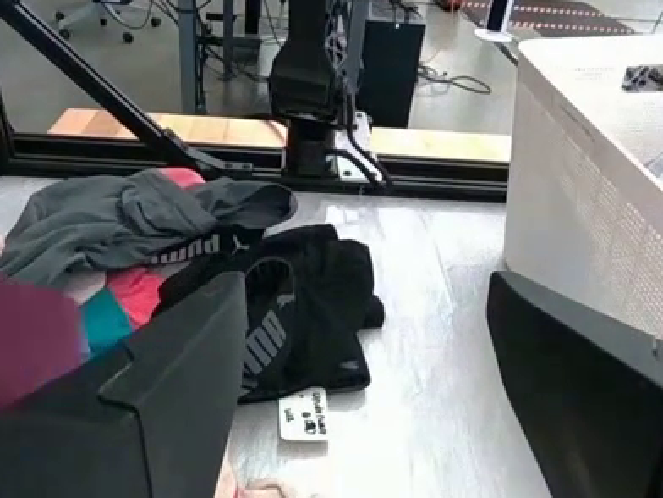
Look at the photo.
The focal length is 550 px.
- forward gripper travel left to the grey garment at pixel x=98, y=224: 33.6 centimetres
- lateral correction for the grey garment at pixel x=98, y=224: Left
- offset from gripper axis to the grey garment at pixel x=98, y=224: 19.7 centimetres left, 12.2 centimetres down
